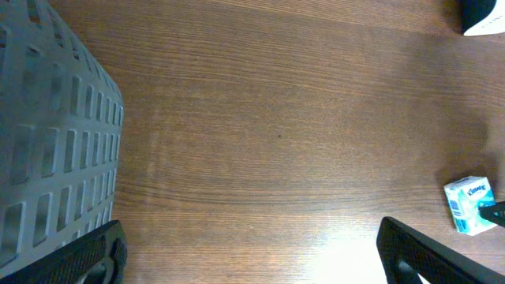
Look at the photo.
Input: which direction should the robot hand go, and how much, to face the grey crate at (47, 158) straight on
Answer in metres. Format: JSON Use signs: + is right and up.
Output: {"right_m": -0.112, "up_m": 0.003}
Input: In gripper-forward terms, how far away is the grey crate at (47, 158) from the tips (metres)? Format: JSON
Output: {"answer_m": 0.050}
